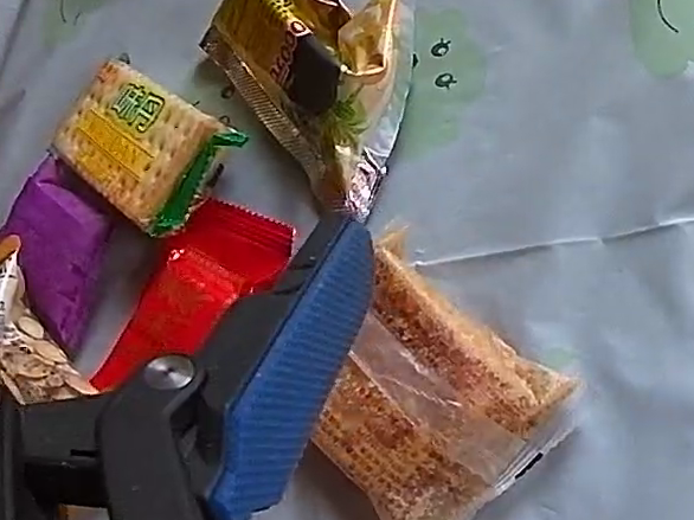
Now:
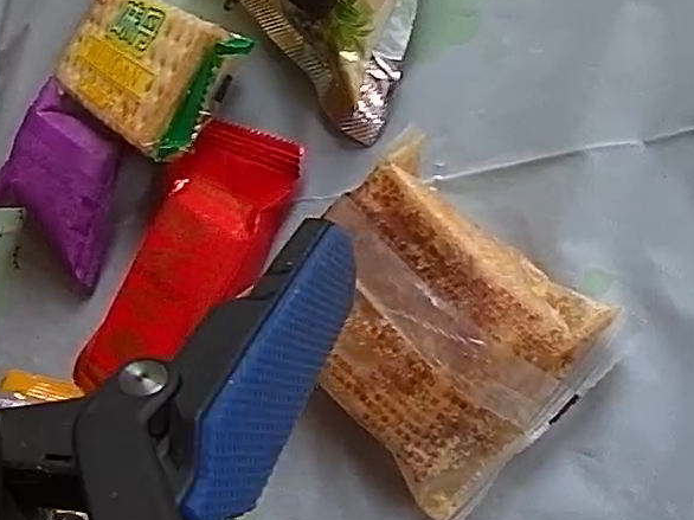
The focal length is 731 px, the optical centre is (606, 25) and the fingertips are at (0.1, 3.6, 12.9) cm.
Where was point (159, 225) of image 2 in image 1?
[154, 291]
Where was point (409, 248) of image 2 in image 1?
[395, 321]
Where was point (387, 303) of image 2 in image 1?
[375, 368]
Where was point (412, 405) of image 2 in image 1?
[394, 458]
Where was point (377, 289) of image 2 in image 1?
[365, 355]
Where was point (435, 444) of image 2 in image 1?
[412, 493]
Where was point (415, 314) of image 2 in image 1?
[399, 378]
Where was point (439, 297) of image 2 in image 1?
[421, 365]
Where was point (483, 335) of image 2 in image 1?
[460, 398]
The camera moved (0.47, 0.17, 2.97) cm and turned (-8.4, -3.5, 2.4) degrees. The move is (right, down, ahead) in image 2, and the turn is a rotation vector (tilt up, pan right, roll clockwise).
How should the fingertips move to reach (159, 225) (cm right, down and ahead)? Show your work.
Match in image 1: (154, 291)
Lens distortion: too large to triangulate
Estimated depth ≈ 19.6 cm
Right of the camera ≈ -14.3 cm
Down from the camera ≈ 6.4 cm
Offset = (right, down, depth) - fingertips = (-14.3, 6.4, 19.6) - (0.1, 3.6, 12.9) = (-14.4, 2.8, 6.7) cm
Would the fingertips close on that exact spot? no
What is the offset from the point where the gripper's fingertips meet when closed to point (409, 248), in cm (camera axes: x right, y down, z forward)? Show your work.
Match in image 1: (395, 321)
Lens distortion: too large to triangulate
Estimated depth ≈ 17.1 cm
Right of the camera ≈ -4.9 cm
Down from the camera ≈ 5.5 cm
Offset = (right, down, depth) - fingertips = (-4.9, 5.5, 17.1) - (0.1, 3.6, 12.9) = (-5.0, 1.9, 4.2) cm
Would the fingertips close on that exact spot? no
